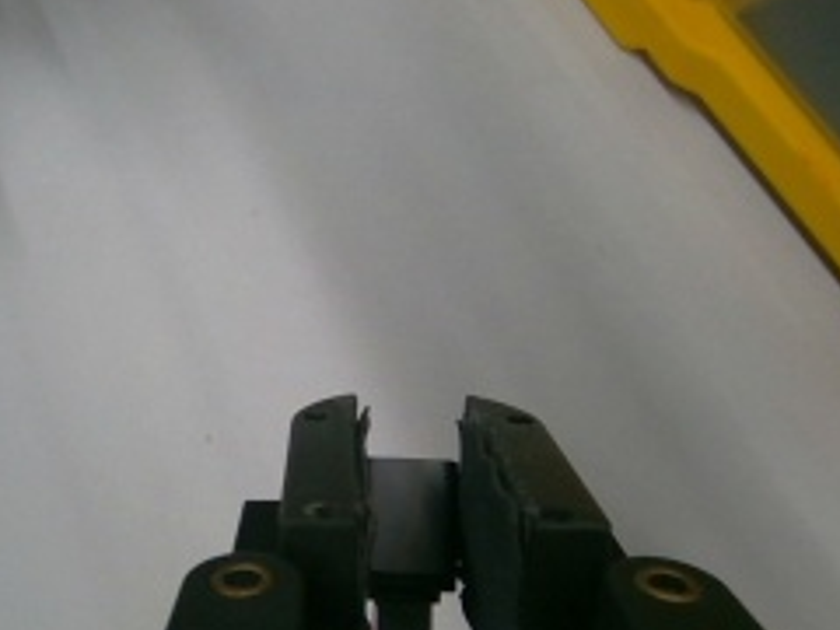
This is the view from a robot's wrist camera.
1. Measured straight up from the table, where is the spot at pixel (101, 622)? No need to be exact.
0.00 meters
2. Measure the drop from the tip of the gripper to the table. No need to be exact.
0.09 meters
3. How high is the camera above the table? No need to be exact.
0.20 meters
